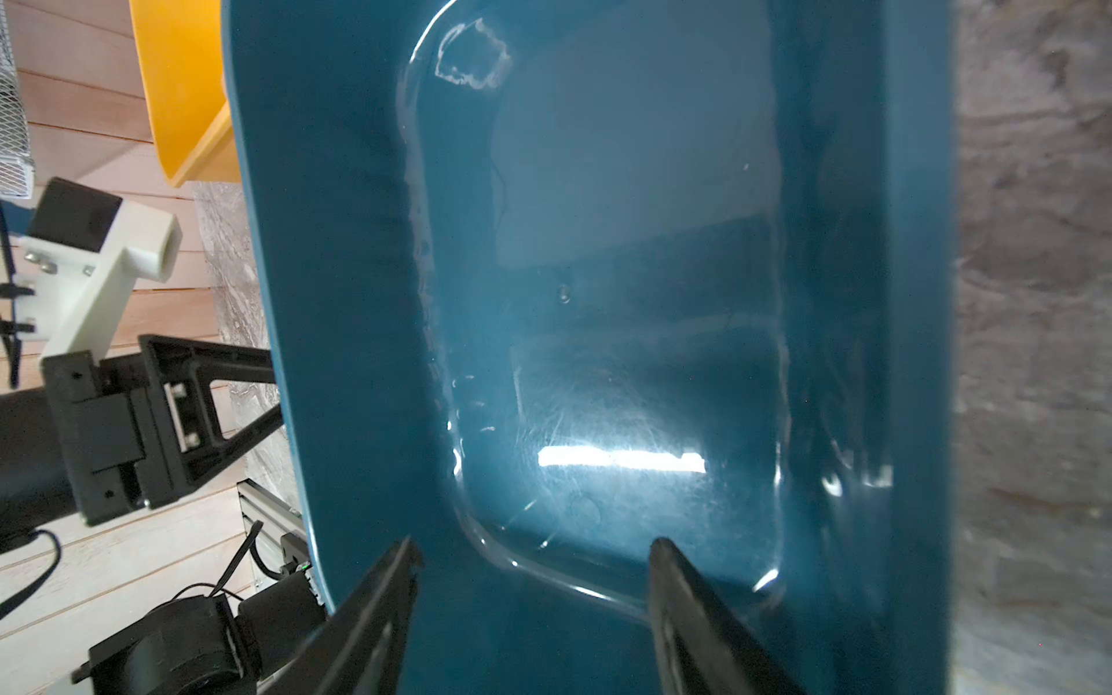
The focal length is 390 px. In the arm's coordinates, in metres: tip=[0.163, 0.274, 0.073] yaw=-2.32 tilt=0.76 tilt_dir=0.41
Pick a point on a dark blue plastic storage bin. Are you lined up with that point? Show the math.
Dark blue plastic storage bin: at (600, 218)
Where the gripper would land if lowered straight down: (646, 471)
Error right in the picture ≈ -0.020 m
Error up in the picture ≈ 0.082 m
Picture right, in the arm's axes = (cos(yaw), sin(yaw)) = (cos(-2.32), sin(-2.32)) = (-0.681, -0.732)
Picture up, in the arm's axes = (-sin(yaw), cos(yaw)) = (0.732, -0.681)
Move = error right × picture right + error up × picture up = -0.020 × (-0.681, -0.732) + 0.082 × (0.732, -0.681) = (0.074, -0.041) m
Target = tip + move = (0.163, 0.274) + (0.074, -0.041) = (0.237, 0.233) m
Length of the move = √(0.074² + (-0.041)²) = 0.085 m
Lined up (within 0.02 m)? 0.085 ≥ 0.02, so no
